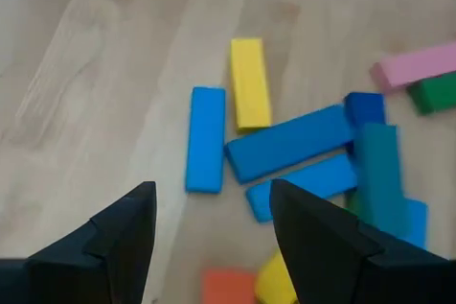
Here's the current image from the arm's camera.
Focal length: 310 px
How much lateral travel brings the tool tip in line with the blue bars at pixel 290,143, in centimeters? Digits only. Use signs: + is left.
-6.5
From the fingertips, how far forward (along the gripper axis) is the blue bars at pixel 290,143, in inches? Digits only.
4.3
